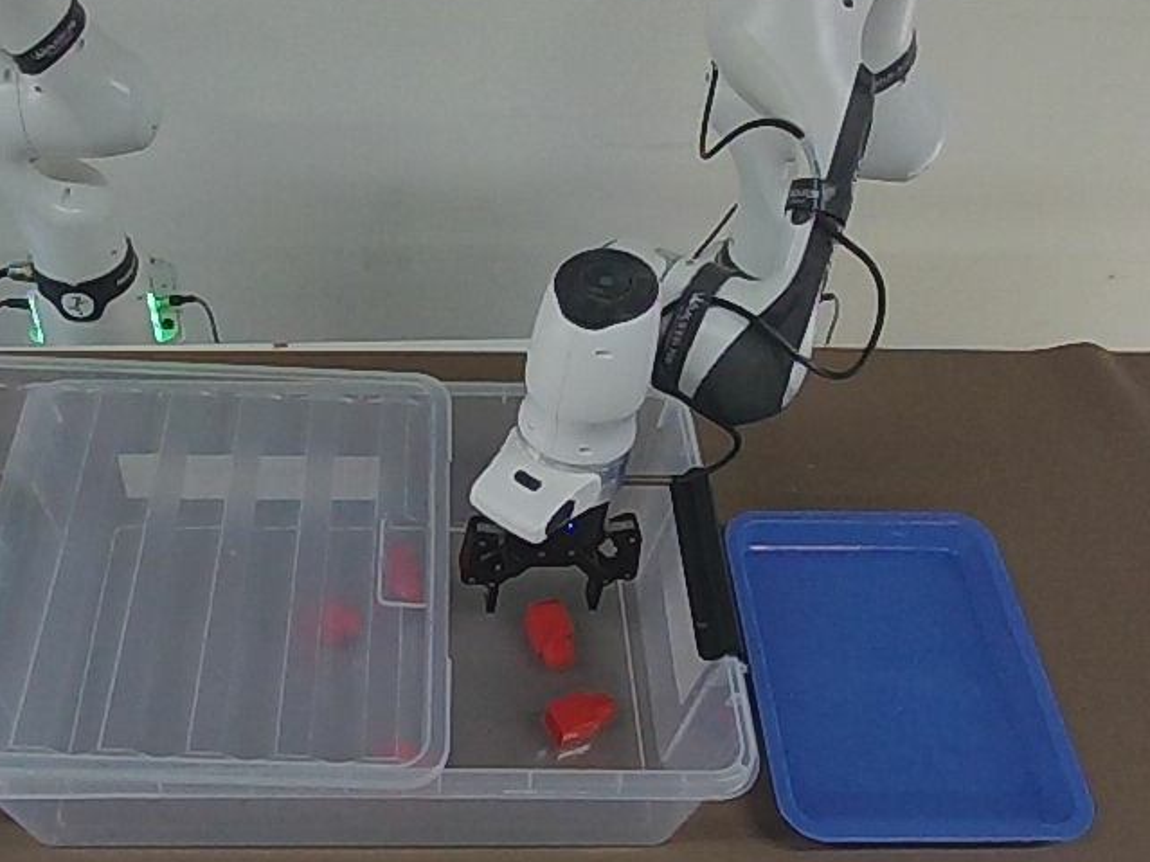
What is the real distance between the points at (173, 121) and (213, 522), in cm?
105.2
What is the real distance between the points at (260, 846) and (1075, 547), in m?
0.847
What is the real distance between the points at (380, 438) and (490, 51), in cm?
94.8
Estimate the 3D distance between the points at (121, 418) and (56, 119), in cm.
36.1
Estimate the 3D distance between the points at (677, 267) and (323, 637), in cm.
37.1
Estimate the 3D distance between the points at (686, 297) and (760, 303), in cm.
5.0
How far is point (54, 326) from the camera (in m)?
1.334
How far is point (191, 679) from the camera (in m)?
0.787
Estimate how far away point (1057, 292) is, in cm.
204.2
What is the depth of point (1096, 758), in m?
0.963
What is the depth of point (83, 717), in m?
0.766
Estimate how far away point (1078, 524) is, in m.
1.120
